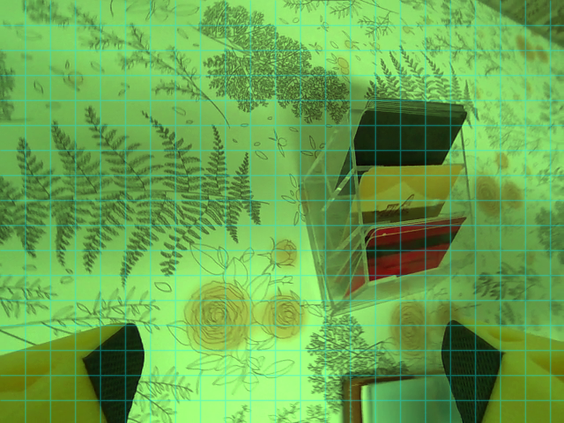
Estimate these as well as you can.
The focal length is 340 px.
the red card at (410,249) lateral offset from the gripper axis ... Right: 7.9 centimeters
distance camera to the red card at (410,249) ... 22.1 centimeters
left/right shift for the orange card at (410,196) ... Right: 8.0 centimeters
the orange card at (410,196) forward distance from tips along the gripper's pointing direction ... 13.7 centimeters
